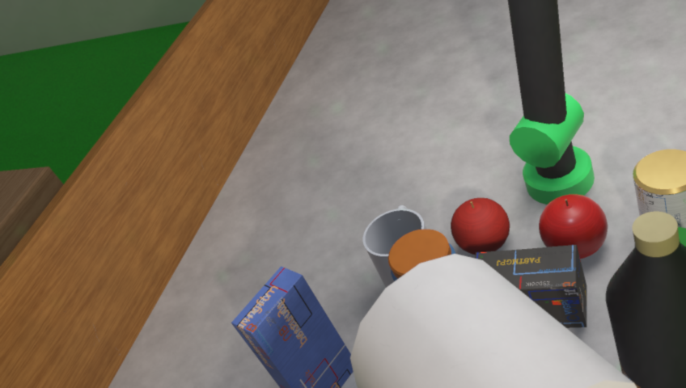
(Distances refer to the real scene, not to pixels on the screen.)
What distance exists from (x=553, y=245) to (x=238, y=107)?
708mm

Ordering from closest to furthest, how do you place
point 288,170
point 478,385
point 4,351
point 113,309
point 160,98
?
point 478,385
point 4,351
point 113,309
point 160,98
point 288,170

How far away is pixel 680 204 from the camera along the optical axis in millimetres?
817

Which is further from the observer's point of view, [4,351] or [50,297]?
[50,297]

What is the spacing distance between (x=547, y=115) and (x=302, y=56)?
0.777m

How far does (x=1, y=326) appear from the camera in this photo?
3.010 feet

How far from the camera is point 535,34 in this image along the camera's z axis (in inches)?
32.93

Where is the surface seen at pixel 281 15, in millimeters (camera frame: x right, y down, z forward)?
(-128, -375, 1547)

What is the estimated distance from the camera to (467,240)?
0.951 meters

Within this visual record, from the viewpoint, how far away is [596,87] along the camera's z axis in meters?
1.152

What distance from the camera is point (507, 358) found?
0.337m

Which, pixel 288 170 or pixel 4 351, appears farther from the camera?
pixel 288 170

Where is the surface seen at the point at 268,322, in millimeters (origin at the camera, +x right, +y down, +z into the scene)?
(-81, 140, 797)

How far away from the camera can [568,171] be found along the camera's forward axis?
0.986m

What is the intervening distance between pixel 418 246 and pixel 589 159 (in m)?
0.319

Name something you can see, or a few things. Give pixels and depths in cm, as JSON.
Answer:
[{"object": "box", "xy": [294, 335], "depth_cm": 83.2}]

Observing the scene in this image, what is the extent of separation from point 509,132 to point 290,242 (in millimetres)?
382

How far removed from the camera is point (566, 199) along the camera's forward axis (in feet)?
2.908
